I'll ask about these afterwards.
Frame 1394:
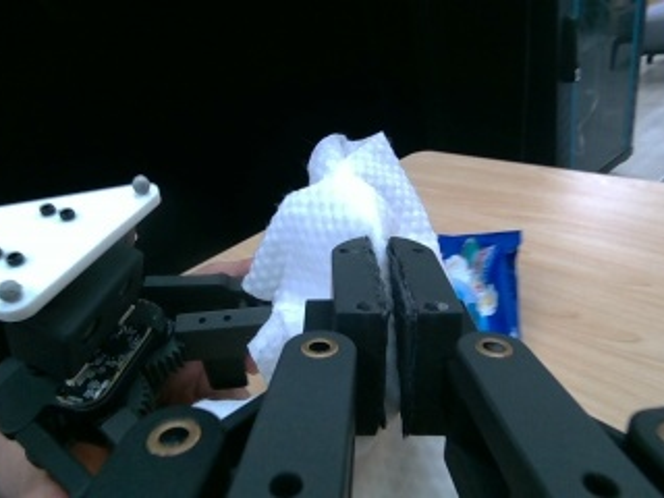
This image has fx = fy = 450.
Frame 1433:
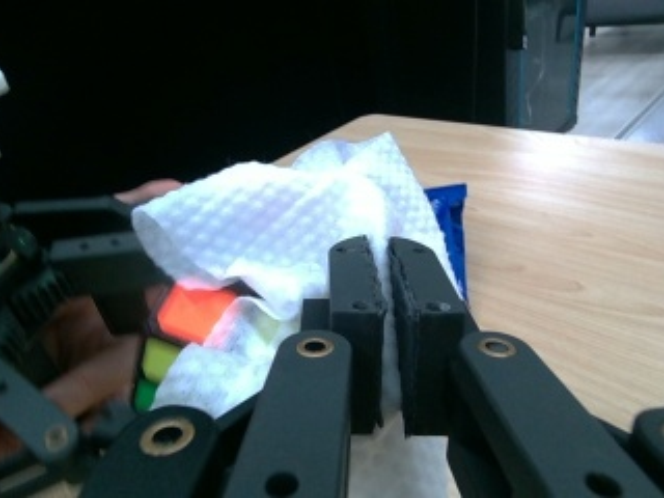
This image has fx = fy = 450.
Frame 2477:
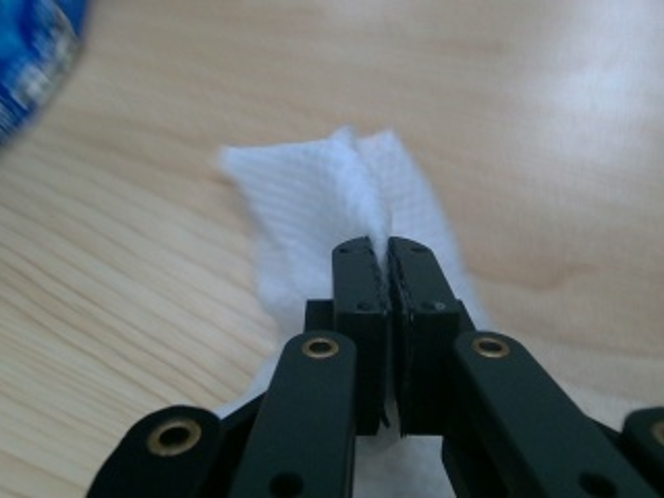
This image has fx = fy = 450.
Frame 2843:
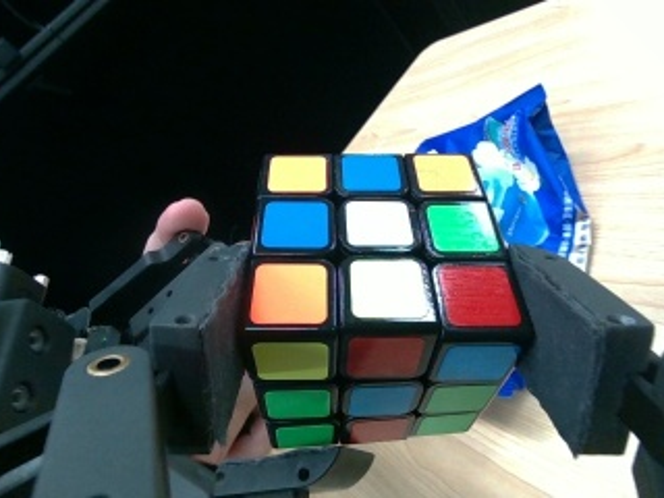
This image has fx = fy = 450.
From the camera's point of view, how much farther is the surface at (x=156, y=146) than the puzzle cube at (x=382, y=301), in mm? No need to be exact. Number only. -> 971
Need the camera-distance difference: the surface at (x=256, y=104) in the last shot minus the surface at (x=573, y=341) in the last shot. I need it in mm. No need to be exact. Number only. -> 1098
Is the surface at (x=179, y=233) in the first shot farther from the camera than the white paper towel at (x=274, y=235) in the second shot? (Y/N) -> Y
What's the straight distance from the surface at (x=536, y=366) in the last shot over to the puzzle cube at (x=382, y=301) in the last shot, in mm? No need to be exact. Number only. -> 31
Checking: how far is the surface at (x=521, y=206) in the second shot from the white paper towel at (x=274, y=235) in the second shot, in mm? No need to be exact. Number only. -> 334
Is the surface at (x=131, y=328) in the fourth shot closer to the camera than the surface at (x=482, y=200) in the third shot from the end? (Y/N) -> Y
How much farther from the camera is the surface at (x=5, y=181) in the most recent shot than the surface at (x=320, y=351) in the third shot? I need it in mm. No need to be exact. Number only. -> 842
